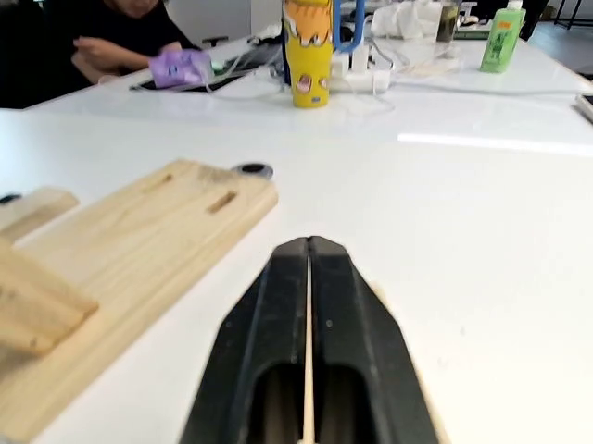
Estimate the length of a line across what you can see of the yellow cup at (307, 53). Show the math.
True span ≈ 7.8 cm
Edge pixels: (286, 54), (331, 53)
Span in pixels = √((331 - 286)² + (54 - 53)²) = 45 px
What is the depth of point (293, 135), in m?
0.423
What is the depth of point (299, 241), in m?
0.090
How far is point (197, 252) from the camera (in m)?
0.206
